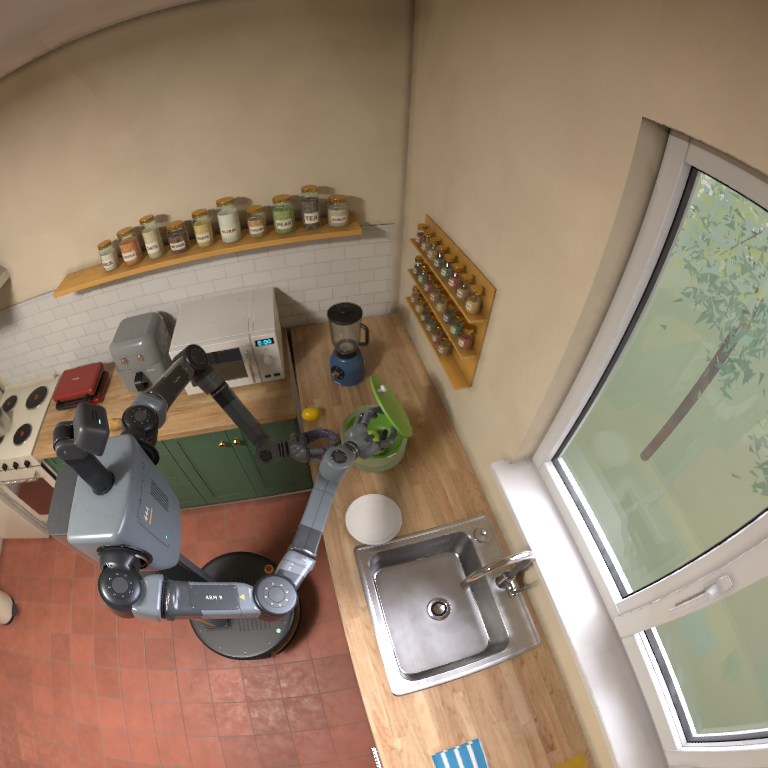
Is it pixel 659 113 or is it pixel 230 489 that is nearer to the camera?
pixel 659 113

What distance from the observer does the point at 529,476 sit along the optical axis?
1.12 meters

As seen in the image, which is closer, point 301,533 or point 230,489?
point 301,533

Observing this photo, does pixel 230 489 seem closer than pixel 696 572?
No

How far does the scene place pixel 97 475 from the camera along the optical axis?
2.107ft

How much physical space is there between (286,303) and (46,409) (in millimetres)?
1558

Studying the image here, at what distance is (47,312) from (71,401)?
1.682 ft

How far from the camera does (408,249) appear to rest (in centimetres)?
177.6

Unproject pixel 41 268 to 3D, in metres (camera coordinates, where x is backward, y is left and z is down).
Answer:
(-1.296, 1.727, -0.582)

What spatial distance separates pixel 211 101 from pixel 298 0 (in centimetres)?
54.2

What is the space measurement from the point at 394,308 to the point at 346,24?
59.56 inches

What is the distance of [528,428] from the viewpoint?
3.325 feet

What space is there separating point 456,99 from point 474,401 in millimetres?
1060

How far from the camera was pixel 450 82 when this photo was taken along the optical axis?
97.2 cm

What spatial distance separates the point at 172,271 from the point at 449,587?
185.6 centimetres

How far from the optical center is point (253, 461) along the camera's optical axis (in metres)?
1.87

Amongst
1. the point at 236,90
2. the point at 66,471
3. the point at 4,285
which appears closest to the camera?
the point at 66,471

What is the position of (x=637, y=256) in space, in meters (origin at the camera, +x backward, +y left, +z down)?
(-0.615, -0.510, -0.256)

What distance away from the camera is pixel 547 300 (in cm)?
83.0

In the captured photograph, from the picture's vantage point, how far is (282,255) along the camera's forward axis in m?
1.72

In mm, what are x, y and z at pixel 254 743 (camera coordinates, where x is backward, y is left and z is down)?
(-1237, 663, 1841)

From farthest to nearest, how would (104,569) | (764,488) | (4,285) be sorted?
1. (764,488)
2. (4,285)
3. (104,569)

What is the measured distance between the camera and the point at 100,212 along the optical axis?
1259 mm
